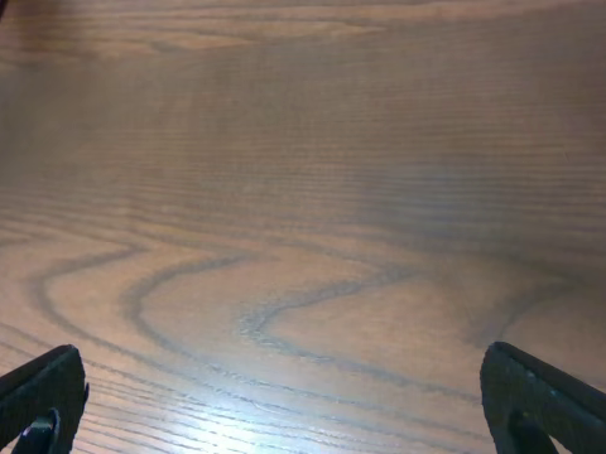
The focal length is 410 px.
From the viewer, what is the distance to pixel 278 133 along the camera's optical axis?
0.301 metres

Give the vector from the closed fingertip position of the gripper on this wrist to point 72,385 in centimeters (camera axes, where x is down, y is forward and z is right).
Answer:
(0.1, -0.7, -4.5)

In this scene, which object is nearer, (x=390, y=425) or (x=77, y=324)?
(x=390, y=425)

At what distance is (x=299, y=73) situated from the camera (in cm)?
31.1

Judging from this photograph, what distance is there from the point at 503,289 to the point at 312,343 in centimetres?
11.3

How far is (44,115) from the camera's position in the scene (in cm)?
37.0

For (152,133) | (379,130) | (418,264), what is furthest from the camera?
(152,133)

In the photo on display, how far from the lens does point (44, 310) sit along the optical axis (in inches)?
12.14

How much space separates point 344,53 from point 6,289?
1.086ft

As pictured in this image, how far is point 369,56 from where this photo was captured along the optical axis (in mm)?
301

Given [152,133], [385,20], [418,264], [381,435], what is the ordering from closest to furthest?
[381,435], [418,264], [385,20], [152,133]

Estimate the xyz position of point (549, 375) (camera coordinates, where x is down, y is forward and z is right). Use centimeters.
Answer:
(2.7, 7.8, 4.5)

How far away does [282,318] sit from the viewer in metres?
0.261

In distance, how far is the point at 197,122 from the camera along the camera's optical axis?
1.056 ft

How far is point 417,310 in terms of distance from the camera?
0.244 meters

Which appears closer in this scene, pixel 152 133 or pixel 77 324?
pixel 77 324

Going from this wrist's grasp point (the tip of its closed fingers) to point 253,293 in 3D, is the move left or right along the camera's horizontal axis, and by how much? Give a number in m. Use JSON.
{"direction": "left", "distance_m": 0.027}

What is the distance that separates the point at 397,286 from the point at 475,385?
66mm

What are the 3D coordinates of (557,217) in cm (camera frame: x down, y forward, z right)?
(-0.5, 24.0, 14.4)

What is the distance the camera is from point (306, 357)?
251mm

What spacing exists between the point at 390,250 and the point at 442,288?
0.037 meters

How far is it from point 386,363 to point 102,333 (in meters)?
0.201

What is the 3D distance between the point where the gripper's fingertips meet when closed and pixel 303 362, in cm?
16.3

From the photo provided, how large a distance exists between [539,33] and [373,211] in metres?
0.159

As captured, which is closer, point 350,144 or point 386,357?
point 386,357

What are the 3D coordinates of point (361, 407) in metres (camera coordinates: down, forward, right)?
(0.103, 0.236, 0.033)

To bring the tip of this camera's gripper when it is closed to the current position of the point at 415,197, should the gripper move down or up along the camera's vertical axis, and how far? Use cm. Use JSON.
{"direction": "up", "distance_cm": 5.3}
